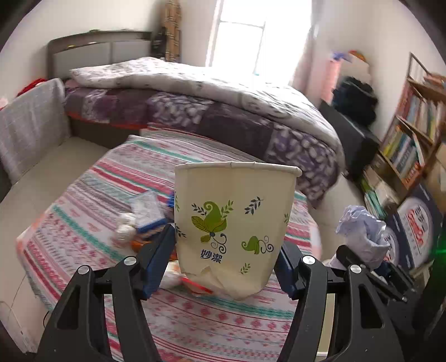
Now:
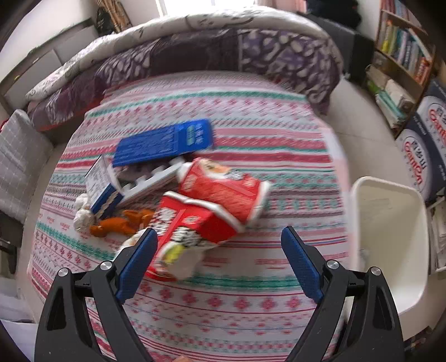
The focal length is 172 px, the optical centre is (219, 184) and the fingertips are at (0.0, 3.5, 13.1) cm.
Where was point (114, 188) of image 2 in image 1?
[166, 222]
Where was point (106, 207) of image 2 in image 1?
[153, 233]
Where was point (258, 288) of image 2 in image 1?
[251, 312]
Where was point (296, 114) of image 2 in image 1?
[295, 210]
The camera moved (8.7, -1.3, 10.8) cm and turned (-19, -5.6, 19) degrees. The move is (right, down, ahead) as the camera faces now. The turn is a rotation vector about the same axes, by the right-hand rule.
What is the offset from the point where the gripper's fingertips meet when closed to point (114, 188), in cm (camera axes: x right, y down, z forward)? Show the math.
Same point in image 1: (166, 222)
Lens distortion: too large to triangulate
Depth ≈ 20.1 cm
Right of the camera ≈ -14.2 cm
Down from the camera ≈ 0.5 cm
From the fingertips = (right, down, depth) − fingertips = (-14.2, 0.5, 20.1) − (0.0, 3.5, 13.1) = (-14.2, -3.0, 7.0) cm
Between the fingers? no
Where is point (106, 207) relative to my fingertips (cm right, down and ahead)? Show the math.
Same point in image 1: (153, 233)
Lens distortion: too large to triangulate
Depth ≈ 20.1 cm
Right of the camera ≈ -15.8 cm
Down from the camera ≈ 3.2 cm
From the fingertips = (right, down, depth) − fingertips = (-15.8, 3.2, 20.1) − (0.0, 3.5, 13.1) = (-15.8, -0.3, 7.0) cm
Between the fingers? no
